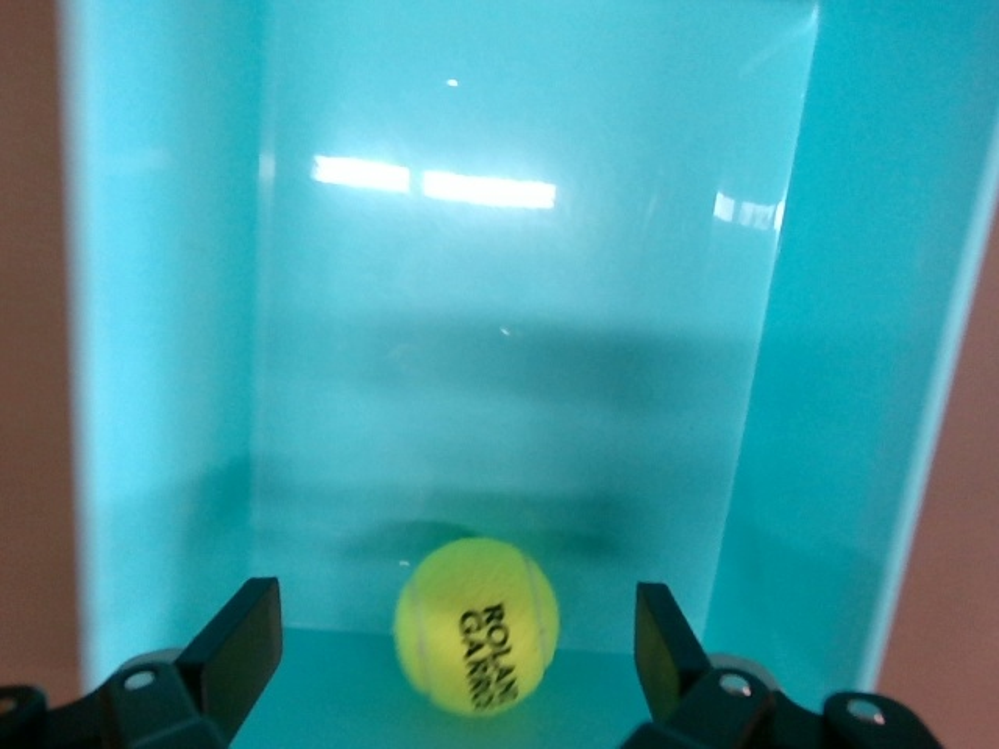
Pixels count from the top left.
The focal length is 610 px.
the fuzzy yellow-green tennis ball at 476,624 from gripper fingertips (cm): 7.3
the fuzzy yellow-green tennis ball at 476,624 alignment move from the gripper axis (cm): right by 0.1, then down by 4.2
